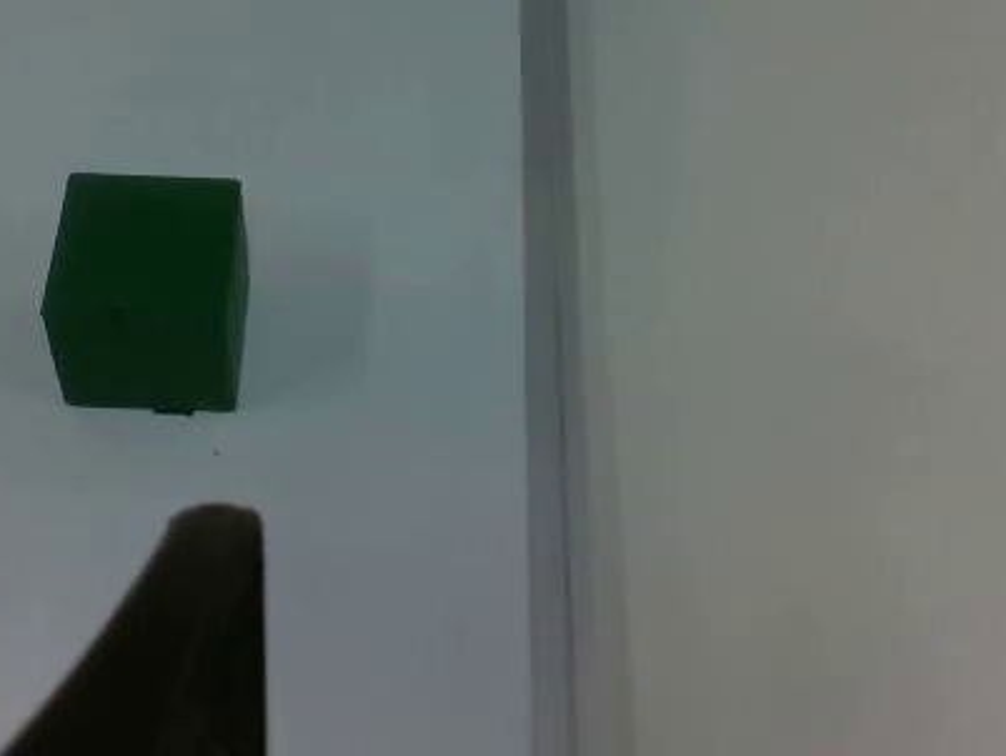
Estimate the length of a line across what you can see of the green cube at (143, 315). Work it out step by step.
Actual span: about 6.6 cm
Opposite edges: (140, 408), (150, 175)
Span in the image = sqrt((150 - 140)^2 + (408 - 175)^2) = 233 px
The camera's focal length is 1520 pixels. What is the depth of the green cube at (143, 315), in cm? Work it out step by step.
Distance = focal length * actual span / span in the image = 1520 * 6.6 / 233 = 43.1 cm
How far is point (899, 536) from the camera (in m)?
0.409
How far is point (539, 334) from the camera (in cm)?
45.3
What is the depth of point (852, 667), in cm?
38.6
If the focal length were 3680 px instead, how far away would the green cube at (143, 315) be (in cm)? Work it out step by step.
Distance = focal length * actual span / span in the image = 3680 * 6.6 / 233 = 104.2 cm
